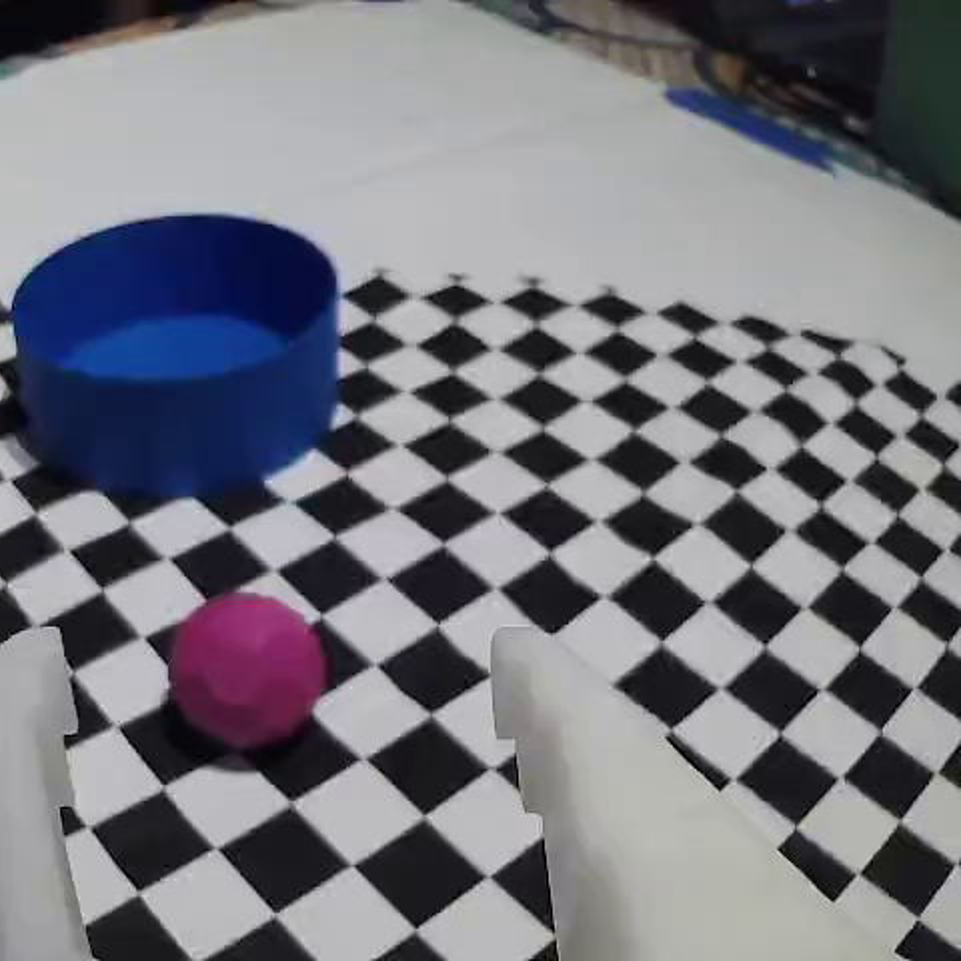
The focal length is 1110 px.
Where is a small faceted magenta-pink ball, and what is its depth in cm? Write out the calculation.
Pixel: (247, 671)
Edges: (196, 611), (294, 728)
Size in pixels = √((294 - 196)² + (728 - 611)²) = 153 px
True size ≈ 3.2 cm
Distance = focal length · true size / size in pixels = 1110 · 3.2 / 153 = 23.2 cm
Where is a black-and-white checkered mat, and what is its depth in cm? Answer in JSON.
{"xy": [719, 503], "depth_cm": 31.0}
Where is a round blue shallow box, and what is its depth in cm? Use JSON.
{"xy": [179, 353], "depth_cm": 36.0}
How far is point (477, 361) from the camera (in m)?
0.361
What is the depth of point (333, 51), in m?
0.619
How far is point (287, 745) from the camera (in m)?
0.239
